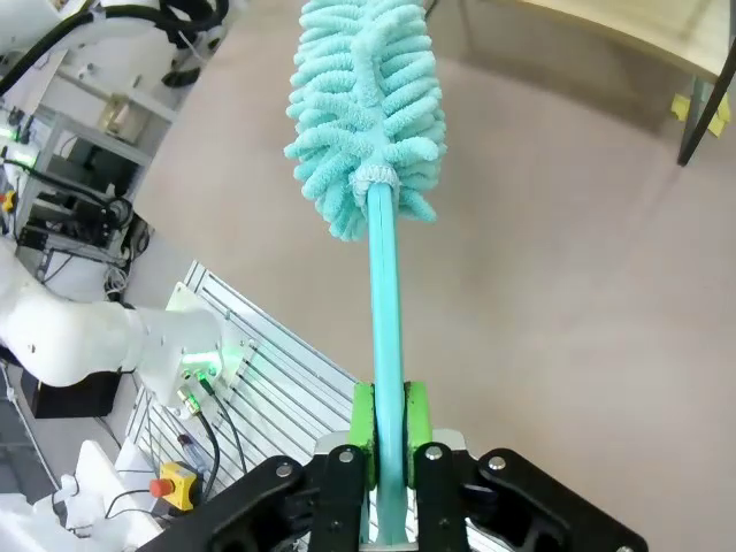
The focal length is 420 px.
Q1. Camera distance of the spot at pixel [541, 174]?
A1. 423 millimetres from the camera.

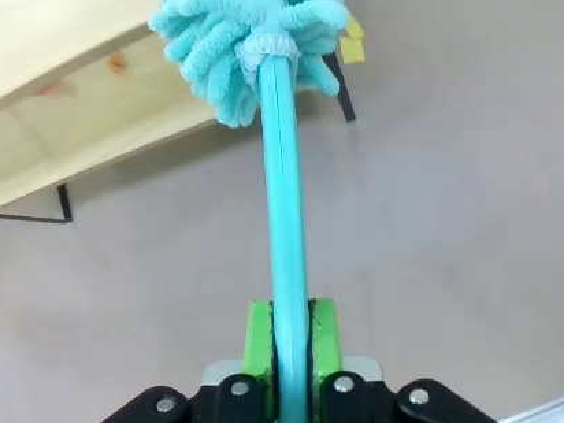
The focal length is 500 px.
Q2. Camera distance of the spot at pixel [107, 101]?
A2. 451 millimetres from the camera.

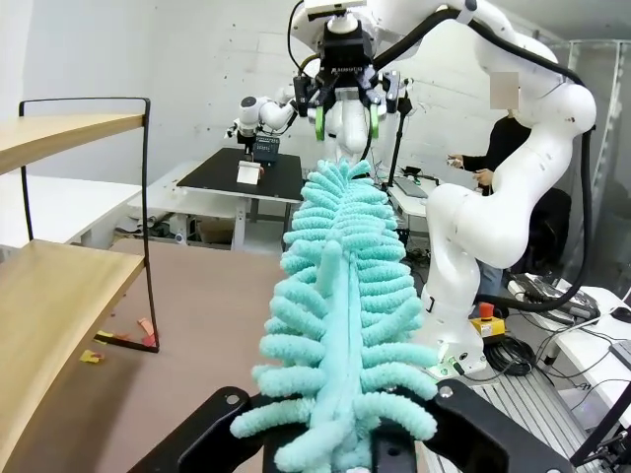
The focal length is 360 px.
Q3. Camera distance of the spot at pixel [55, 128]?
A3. 231 millimetres from the camera.

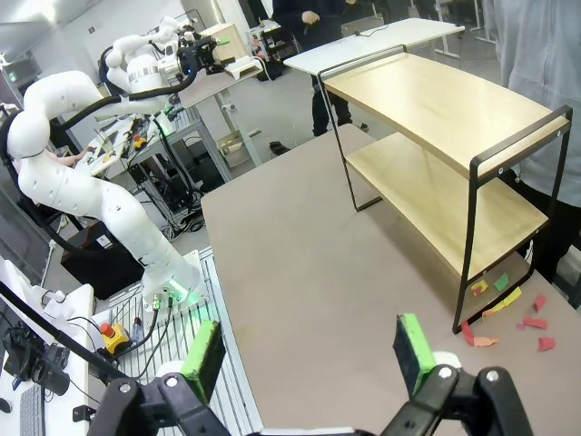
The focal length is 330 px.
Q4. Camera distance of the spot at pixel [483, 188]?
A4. 505 millimetres from the camera.

